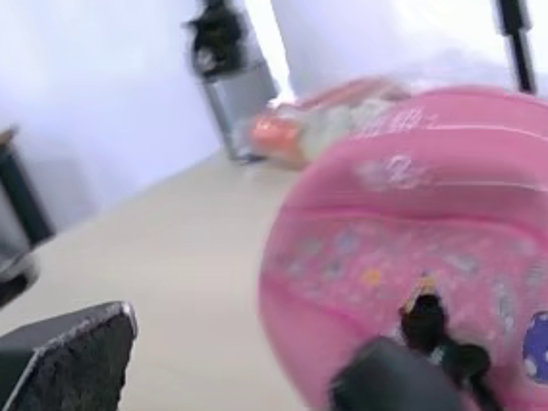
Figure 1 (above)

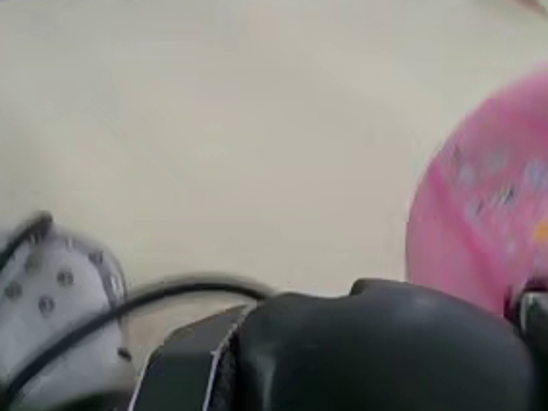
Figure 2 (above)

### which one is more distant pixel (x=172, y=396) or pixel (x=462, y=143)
Pixel (x=462, y=143) is farther.

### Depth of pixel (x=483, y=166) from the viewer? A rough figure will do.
I'd estimate 28 cm.

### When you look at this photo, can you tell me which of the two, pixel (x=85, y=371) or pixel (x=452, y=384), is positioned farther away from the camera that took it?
Pixel (x=85, y=371), it's more distant.

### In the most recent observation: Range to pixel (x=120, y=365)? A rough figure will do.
Around 25 cm.

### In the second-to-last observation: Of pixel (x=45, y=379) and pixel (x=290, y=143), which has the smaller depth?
Should be pixel (x=45, y=379).

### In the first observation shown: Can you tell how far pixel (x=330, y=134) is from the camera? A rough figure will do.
That's 78 cm.

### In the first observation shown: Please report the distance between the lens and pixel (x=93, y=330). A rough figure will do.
Looks like 9 cm.

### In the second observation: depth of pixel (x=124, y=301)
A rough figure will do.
Around 27 cm.

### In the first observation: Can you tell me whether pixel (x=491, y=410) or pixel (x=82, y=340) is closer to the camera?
The closer one is pixel (x=82, y=340).

